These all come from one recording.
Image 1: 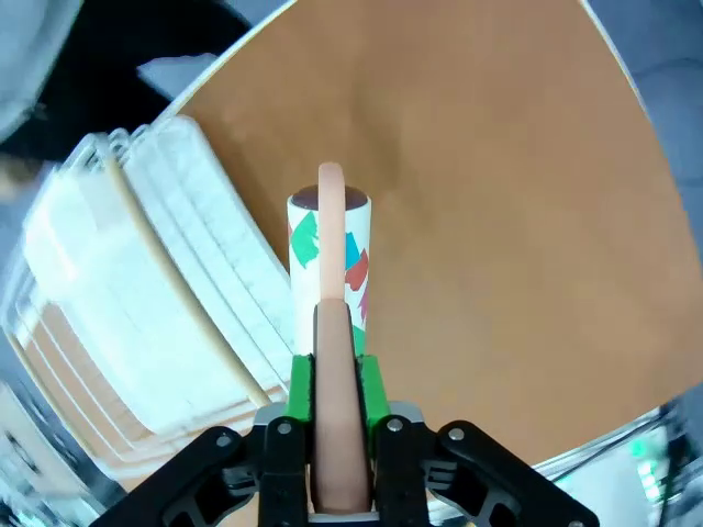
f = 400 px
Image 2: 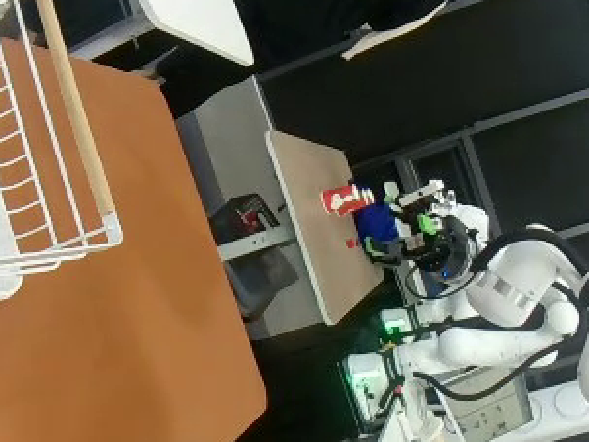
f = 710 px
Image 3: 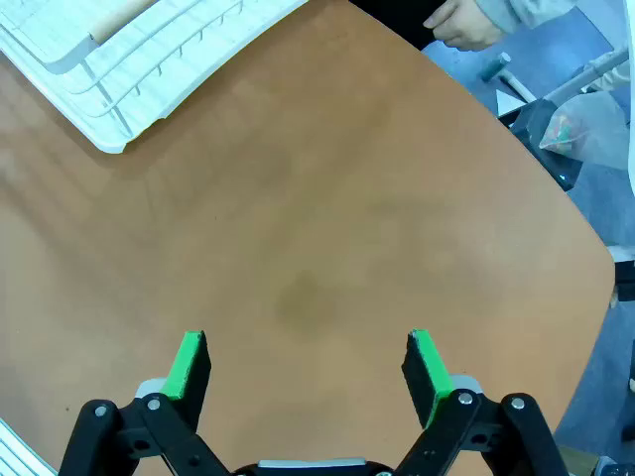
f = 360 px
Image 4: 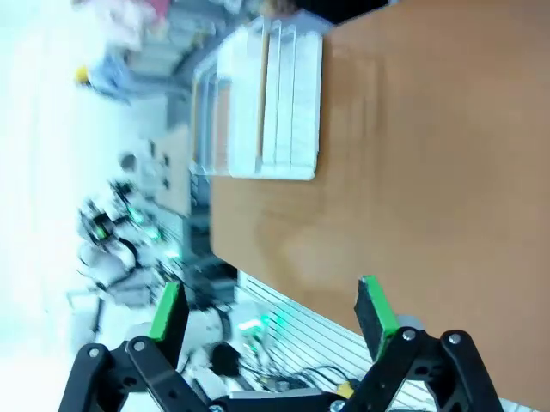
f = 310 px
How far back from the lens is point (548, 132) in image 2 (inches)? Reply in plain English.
About 141.8 inches.
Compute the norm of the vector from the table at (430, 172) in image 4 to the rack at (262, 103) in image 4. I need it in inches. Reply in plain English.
Just about 12.6 inches.
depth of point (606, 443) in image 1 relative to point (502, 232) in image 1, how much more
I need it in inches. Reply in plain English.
Just about 4.7 inches.
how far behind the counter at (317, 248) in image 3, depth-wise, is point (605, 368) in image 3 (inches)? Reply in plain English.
Point (605, 368) in image 3 is 31.5 inches farther back.
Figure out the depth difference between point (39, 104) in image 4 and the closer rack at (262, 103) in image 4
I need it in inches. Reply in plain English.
124.7 inches, approximately.
